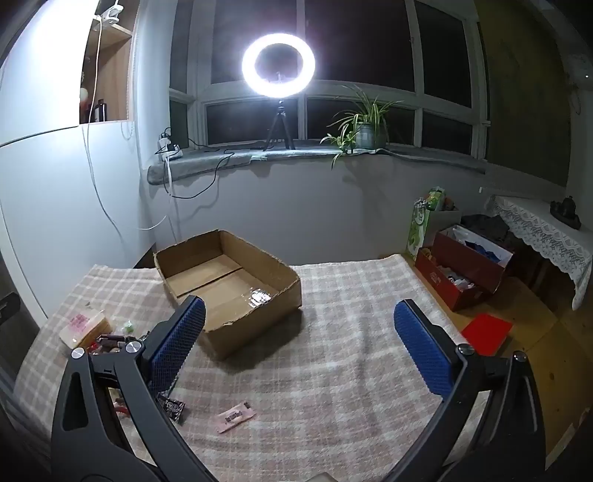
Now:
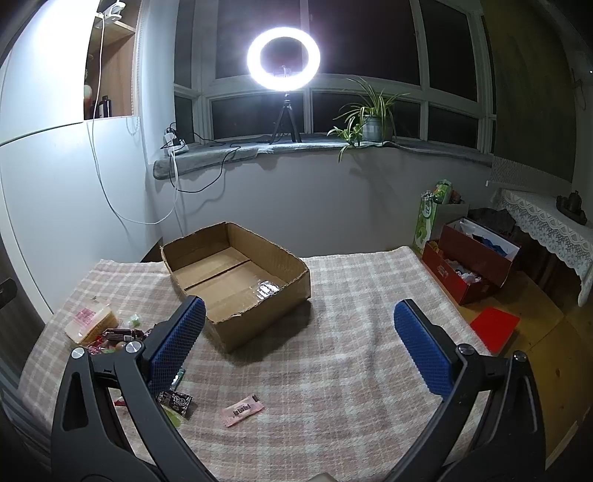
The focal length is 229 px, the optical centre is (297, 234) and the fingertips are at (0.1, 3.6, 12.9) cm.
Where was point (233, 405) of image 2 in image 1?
[226, 411]
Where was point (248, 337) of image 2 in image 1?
[240, 345]
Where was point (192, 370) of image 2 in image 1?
[185, 377]
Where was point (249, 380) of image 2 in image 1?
[241, 388]
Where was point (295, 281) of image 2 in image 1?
[287, 289]
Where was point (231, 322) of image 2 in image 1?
[223, 331]
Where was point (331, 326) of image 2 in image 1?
[322, 334]
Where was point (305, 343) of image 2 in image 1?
[296, 351]
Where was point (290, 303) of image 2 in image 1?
[281, 311]
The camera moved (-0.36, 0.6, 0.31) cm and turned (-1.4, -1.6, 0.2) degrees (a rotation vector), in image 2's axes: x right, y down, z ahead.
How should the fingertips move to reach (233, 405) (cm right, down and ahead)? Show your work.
Match in image 1: (226, 411)
Lens distortion: too large to triangulate
Depth by eye ≈ 19.5 cm
Right of the camera ≈ -7.1 cm
Down from the camera ≈ 19.1 cm
Offset = (right, down, depth) - fingertips = (-7.1, 19.1, 19.5) - (0.1, 3.6, 12.9) = (-7.2, 15.5, 6.6) cm
Between the fingers? no
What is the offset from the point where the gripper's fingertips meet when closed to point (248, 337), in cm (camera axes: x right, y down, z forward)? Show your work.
Match in image 1: (240, 345)
Lens distortion: too large to triangulate
Depth by eye ≈ 28.0 cm
Right of the camera ≈ -6.6 cm
Down from the camera ≈ 13.9 cm
Offset = (right, down, depth) - fingertips = (-6.6, 13.9, 28.0) - (0.1, 3.6, 12.9) = (-6.7, 10.3, 15.1) cm
Between the fingers? no
